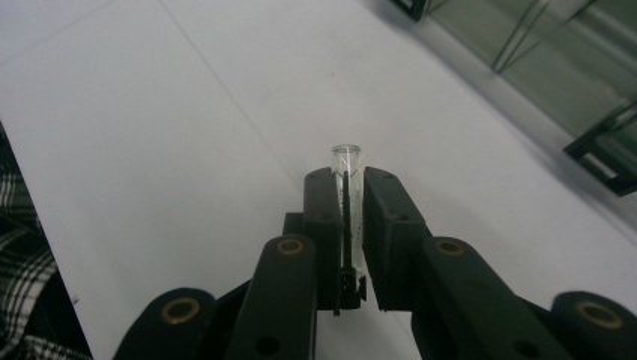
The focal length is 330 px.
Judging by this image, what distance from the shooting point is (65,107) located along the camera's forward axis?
0.173 metres

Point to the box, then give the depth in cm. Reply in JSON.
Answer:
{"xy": [555, 51], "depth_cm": 12.1}

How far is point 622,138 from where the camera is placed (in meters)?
0.113

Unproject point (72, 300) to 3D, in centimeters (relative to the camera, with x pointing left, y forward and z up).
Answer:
(10.6, 14.0, -5.2)

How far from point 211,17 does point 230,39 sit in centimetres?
2.2

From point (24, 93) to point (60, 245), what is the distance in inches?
3.68

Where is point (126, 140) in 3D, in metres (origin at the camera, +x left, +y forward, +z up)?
(0.096, 0.163, 0.020)

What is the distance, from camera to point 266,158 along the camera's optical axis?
6.03 inches

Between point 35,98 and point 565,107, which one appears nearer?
point 565,107

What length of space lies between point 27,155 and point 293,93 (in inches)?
5.50

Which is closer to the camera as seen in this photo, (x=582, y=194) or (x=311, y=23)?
(x=582, y=194)

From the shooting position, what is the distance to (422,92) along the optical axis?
0.514ft

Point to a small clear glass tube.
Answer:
(346,158)

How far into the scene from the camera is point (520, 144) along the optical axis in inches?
5.66

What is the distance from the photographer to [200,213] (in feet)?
0.484

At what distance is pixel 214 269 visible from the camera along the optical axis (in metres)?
0.139

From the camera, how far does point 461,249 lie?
0.223 feet

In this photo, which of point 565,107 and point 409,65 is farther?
point 409,65

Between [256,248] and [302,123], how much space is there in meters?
0.062
